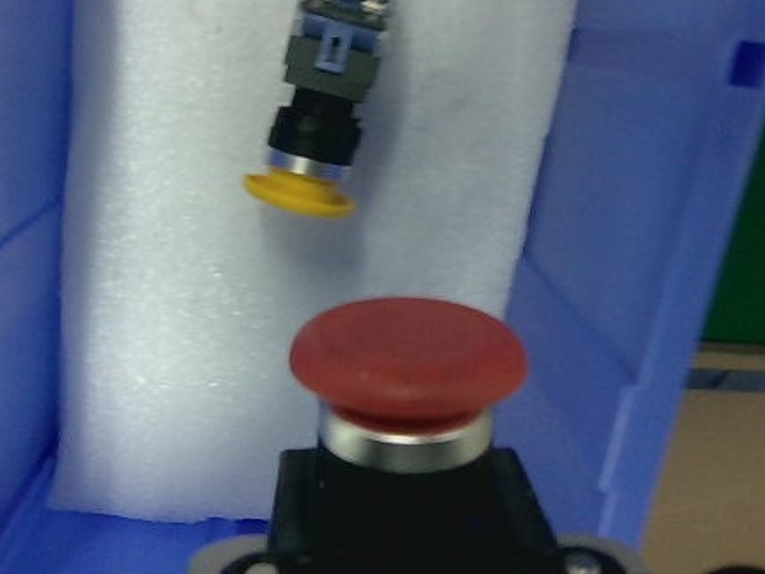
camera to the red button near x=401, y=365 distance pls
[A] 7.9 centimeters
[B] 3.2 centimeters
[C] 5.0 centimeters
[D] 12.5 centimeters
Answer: D
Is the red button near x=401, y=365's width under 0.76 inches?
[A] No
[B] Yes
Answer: A
